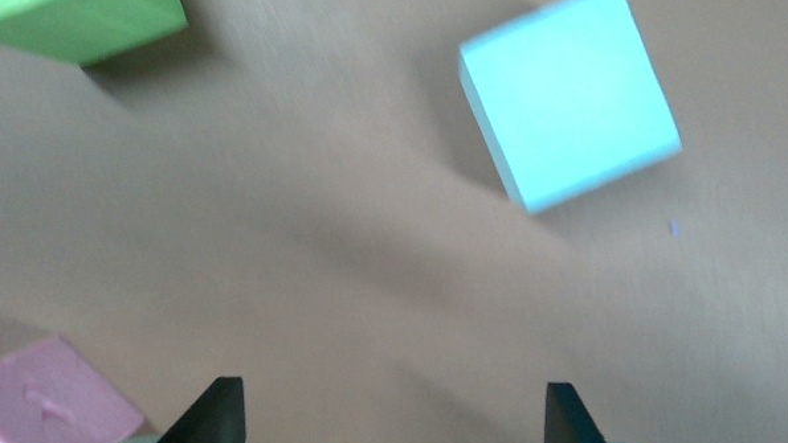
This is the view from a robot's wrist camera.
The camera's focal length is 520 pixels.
### depth of the pink block seen at (62, 414)
A rough figure will do.
9 inches

### depth of the light blue block seen at (560, 83)
A rough figure will do.
7 inches

### sideways + vertical offset from gripper axis to the pink block seen at (62, 414)
A rough figure will do.
left by 6 inches, down by 1 inch

### wrist camera vertical offset from the gripper's centerline to the light blue block seen at (560, 83)
A rough figure will do.
up by 4 inches

